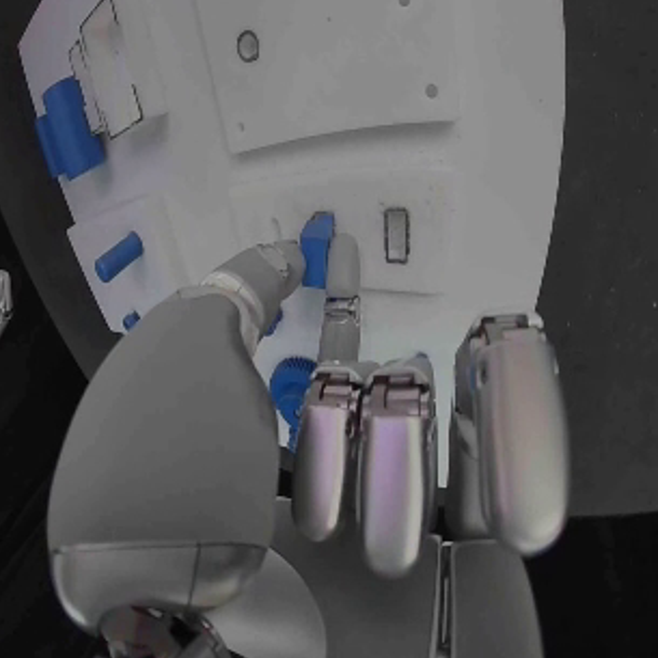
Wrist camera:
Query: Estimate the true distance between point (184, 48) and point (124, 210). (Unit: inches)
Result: Best guess: 4.2 in.
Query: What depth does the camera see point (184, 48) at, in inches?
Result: The depth is 4.6 in.
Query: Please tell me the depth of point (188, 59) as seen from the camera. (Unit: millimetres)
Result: I'd estimate 119 mm.
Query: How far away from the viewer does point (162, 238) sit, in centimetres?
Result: I'd say 17.7 cm.
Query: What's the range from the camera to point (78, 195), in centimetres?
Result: It's 19.2 cm away.
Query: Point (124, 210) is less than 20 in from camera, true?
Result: yes
